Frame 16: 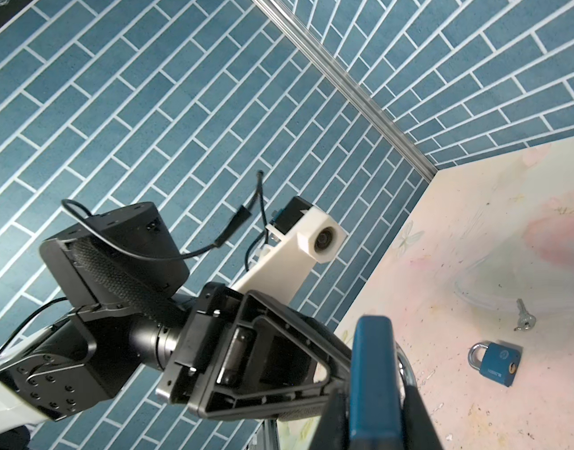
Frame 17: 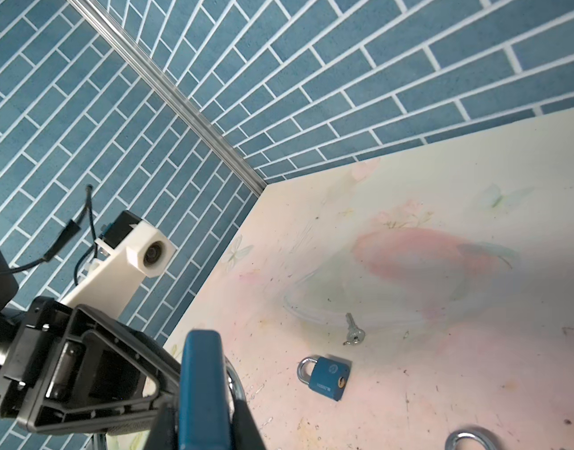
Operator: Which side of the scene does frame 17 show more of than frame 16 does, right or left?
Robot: Right
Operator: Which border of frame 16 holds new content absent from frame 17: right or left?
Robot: Left
